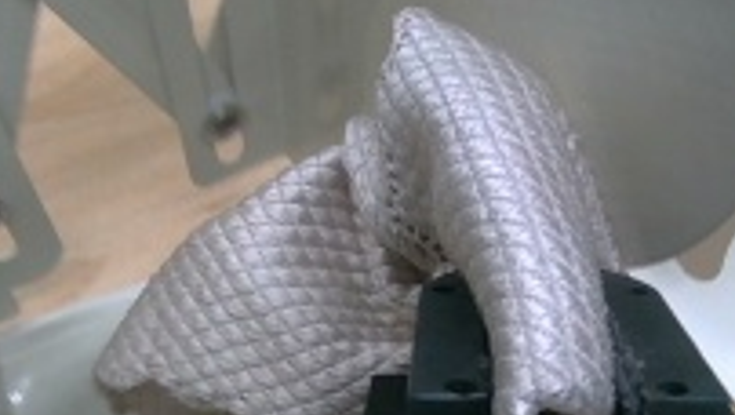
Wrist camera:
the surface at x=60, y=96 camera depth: 235 mm
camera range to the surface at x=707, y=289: 204 mm
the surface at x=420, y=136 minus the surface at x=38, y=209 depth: -70 mm
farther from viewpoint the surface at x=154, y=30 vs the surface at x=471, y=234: the surface at x=154, y=30
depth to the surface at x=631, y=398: 77 mm
